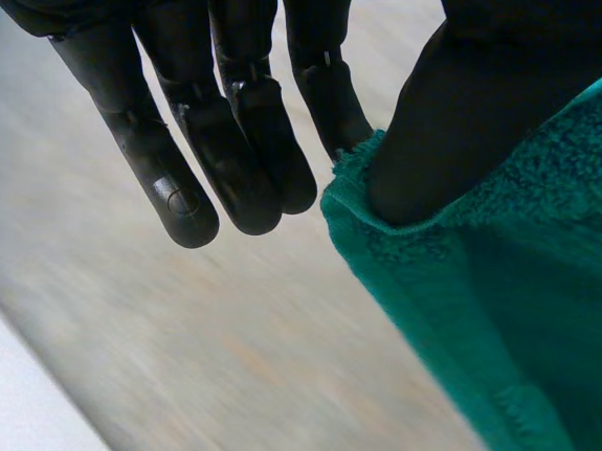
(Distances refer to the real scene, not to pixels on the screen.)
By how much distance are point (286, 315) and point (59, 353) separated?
379mm

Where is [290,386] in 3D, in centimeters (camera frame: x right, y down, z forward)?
(-1.3, 20.8, 52.2)

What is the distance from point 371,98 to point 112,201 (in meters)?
0.454

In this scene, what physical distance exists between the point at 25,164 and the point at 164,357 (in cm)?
47.9

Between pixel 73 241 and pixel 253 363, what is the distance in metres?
0.388

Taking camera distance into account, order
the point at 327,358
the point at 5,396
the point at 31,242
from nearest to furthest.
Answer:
the point at 327,358, the point at 5,396, the point at 31,242

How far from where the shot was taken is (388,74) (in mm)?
617

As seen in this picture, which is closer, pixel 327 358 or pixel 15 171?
pixel 327 358

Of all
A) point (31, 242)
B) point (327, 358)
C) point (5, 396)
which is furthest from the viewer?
point (31, 242)

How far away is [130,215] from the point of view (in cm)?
67.5

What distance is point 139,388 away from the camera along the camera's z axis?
58.1cm

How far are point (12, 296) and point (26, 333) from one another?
0.252ft

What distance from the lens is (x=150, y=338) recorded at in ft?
1.967

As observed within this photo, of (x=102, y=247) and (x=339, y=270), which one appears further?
(x=102, y=247)

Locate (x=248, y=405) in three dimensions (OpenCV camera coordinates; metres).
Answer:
(-0.069, 0.237, 0.530)

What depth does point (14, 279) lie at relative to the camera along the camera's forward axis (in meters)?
0.701

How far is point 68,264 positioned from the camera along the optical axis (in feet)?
2.231

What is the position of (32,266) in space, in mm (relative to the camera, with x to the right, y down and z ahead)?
(-462, 71, 699)

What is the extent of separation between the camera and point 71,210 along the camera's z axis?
0.710 meters

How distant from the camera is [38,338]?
0.653 m

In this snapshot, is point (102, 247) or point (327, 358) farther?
point (102, 247)

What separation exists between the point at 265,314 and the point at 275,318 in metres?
0.017

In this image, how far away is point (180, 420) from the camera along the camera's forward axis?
550 millimetres
